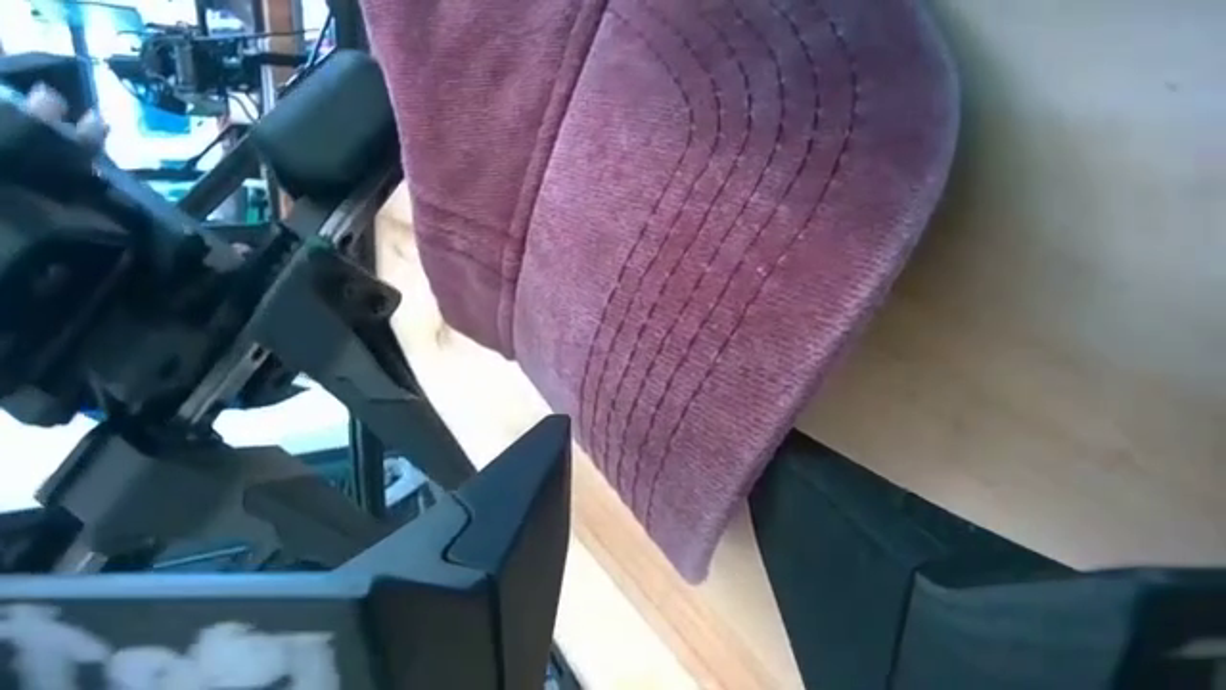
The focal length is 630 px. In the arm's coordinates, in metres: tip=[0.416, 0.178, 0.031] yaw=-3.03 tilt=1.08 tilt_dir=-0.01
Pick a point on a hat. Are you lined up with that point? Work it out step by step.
Hat: pixel (679, 154)
Spot straight below the gripper: (670, 450)
Offset right in the image ≈ -0.001 m
Offset up in the image ≈ 0.049 m
Image right, in the arm's axes = (cos(yaw), sin(yaw)) = (cos(-3.03), sin(-3.03)) = (-0.994, -0.111)
Image up, in the arm's axes = (-sin(yaw), cos(yaw)) = (0.111, -0.994)
Move = offset right · image right + offset up · image up = -0.001 · (-0.994, -0.111) + 0.049 · (0.111, -0.994) = (0.006, -0.049) m
New position = tip + move = (0.416, 0.178) + (0.006, -0.049) = (0.422, 0.129) m
Distance to move = √(0.006² + (-0.049)²) = 0.049 m
Lined up (within 0.02 m)? 0.049 ≥ 0.02, so no
